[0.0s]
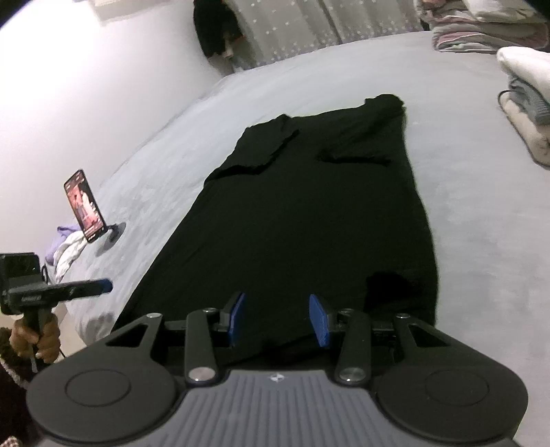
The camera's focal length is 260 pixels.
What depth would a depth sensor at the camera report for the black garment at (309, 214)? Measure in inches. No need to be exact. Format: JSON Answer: {"result_in": 11}
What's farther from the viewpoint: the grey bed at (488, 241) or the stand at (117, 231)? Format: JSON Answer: {"result": "stand"}
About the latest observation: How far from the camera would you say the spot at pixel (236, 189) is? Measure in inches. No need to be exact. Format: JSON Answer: {"result_in": 15}
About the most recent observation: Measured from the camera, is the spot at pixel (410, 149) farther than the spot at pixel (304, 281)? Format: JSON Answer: {"result": true}
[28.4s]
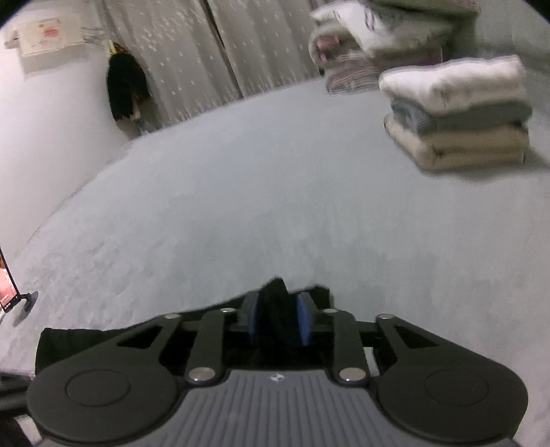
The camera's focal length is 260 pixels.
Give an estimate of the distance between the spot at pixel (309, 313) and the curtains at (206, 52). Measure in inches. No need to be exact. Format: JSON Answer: {"result_in": 109}
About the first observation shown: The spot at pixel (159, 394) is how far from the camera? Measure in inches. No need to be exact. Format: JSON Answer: {"result_in": 2}
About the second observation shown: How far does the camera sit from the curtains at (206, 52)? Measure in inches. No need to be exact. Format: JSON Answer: {"result_in": 78}
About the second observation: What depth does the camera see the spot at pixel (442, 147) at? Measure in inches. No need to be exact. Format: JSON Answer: {"result_in": 10}
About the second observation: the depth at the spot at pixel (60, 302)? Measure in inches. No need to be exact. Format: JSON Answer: {"result_in": 12}
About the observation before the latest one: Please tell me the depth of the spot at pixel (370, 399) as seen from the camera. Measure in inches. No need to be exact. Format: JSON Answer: {"result_in": 2}
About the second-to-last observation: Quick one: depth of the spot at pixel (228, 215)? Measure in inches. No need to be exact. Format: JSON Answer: {"result_in": 13}
